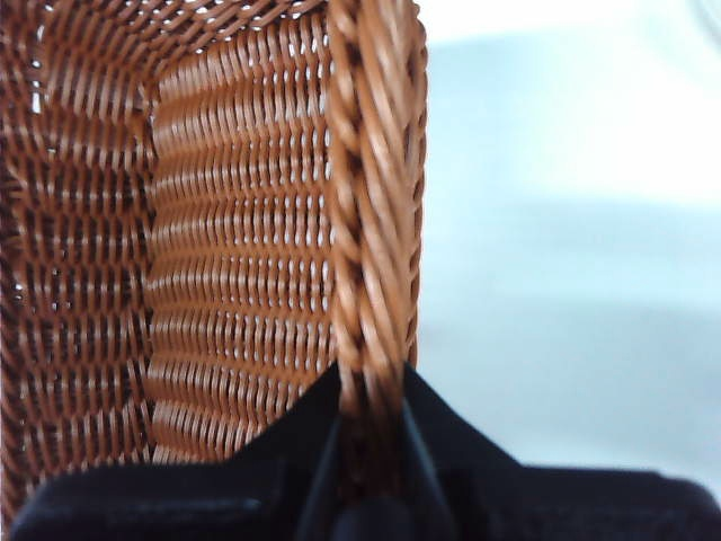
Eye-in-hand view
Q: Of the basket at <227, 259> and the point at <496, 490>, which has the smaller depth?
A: the point at <496, 490>
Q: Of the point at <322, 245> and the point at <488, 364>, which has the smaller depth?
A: the point at <322, 245>
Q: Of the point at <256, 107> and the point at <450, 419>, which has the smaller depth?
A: the point at <450, 419>
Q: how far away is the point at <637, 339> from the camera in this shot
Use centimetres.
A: 24 cm
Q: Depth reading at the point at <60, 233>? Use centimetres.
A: 24 cm
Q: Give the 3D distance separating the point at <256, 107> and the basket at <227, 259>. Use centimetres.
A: 7 cm
